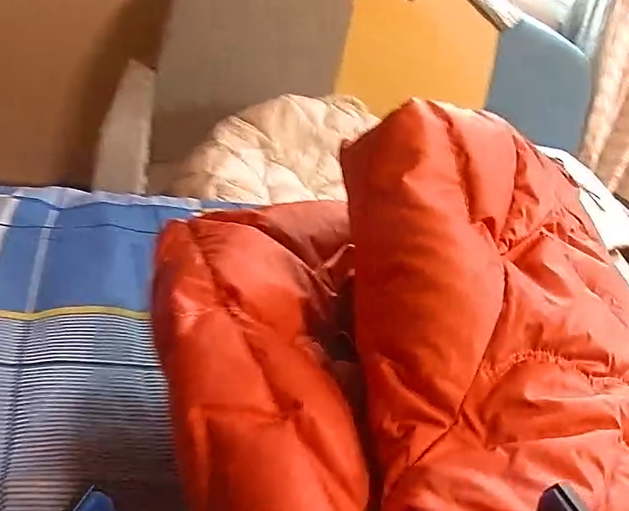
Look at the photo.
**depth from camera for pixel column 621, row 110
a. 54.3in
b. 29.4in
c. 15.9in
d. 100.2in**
a

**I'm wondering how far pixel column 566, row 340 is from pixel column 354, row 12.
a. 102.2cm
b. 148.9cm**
a

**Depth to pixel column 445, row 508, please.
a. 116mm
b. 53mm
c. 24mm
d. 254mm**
a

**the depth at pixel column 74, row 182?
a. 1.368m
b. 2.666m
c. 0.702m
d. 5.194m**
a

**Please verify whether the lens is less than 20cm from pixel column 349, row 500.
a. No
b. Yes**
b

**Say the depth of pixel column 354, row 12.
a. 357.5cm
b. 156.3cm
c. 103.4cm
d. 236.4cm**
c

